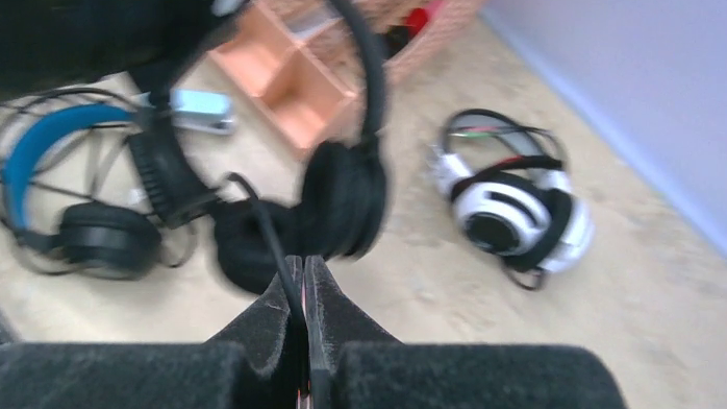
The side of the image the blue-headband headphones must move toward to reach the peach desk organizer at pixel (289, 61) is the right.
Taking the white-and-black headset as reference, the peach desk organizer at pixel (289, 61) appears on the left side in the photo.
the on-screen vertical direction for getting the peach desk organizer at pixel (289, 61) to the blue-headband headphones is down
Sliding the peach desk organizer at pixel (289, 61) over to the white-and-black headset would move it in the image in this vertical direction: down.
